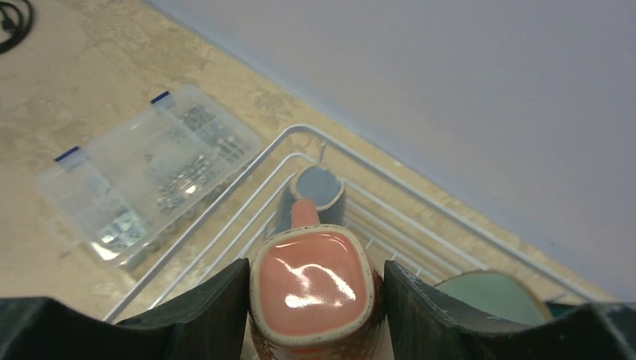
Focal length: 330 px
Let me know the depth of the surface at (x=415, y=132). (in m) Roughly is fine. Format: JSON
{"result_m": 0.41}

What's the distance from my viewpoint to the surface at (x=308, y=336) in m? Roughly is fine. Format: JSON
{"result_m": 0.11}

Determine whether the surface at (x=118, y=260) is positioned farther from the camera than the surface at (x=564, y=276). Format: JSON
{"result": false}

